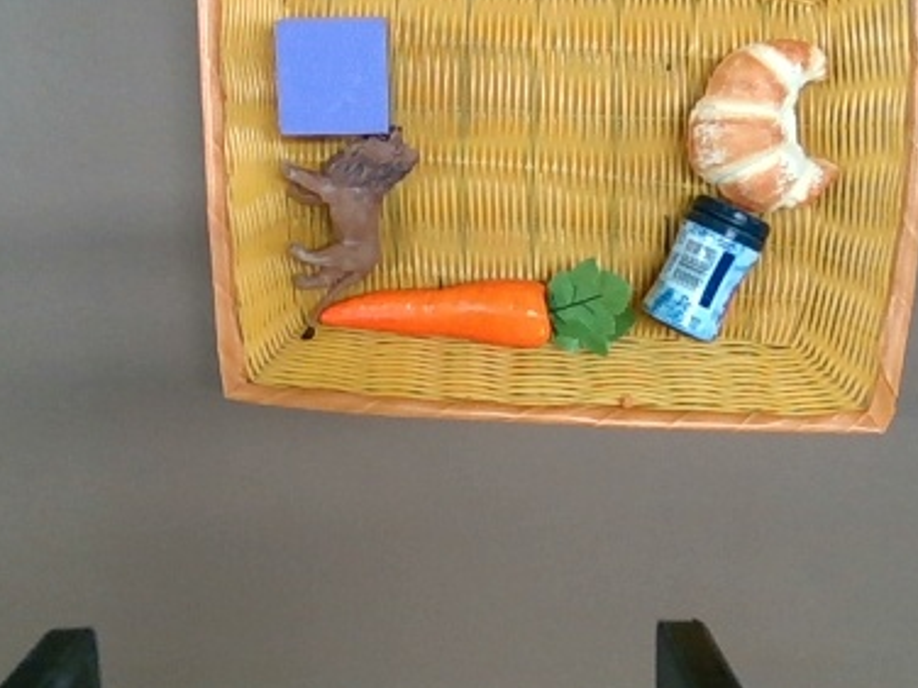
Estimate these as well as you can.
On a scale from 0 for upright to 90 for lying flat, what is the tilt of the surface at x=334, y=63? 85°.
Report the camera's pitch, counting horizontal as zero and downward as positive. 76°.
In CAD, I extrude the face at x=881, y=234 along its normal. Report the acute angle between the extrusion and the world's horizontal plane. 24°.
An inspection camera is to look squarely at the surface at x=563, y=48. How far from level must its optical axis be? 89°.
